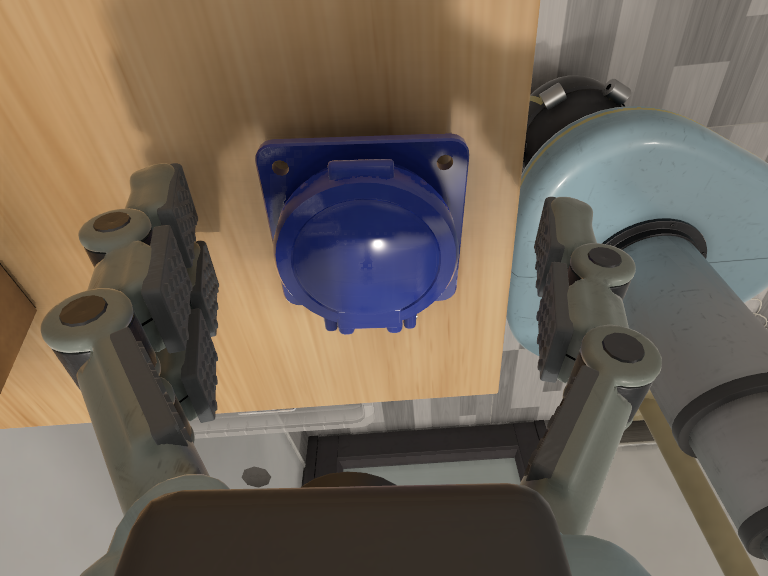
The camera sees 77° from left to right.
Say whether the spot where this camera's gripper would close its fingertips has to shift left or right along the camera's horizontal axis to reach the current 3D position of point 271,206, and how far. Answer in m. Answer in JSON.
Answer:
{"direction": "left", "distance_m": 0.028}

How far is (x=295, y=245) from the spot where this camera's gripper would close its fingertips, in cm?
2.7

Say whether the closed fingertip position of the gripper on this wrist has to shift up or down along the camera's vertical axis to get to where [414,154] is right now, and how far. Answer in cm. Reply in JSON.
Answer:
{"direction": "up", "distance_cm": 1.8}

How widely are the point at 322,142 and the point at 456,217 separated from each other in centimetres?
4.4

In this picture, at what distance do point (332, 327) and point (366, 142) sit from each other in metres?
0.058

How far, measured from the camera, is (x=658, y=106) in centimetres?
89.1

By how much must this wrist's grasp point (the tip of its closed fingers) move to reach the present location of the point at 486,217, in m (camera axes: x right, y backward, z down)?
(0.040, -0.025, -0.008)

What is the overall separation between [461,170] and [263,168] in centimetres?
5.3

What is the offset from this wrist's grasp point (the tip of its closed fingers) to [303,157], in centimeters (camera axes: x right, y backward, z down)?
(-1.7, 1.8, -1.7)

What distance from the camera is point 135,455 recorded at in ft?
0.222

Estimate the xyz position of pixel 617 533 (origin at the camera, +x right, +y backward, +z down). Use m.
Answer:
(0.624, -1.283, 0.656)

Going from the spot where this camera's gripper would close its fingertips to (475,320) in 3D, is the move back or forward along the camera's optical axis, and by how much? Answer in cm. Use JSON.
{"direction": "forward", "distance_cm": 5.9}

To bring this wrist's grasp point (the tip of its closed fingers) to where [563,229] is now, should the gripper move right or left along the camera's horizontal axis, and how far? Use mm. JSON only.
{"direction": "right", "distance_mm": 51}

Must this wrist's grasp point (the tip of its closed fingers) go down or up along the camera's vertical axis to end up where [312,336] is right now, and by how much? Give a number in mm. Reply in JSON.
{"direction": "down", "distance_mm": 38}

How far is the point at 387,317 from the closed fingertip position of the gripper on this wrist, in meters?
0.026

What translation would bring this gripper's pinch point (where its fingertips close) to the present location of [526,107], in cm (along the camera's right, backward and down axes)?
(4.7, 0.0, -3.7)

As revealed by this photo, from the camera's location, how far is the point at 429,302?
14.2 cm

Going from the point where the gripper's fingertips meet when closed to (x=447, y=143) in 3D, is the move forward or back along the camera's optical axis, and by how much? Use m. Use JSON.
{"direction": "back", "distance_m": 0.020}

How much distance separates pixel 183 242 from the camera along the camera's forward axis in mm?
120

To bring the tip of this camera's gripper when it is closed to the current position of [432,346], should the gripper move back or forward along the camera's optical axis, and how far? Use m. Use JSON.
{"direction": "forward", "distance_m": 0.069}
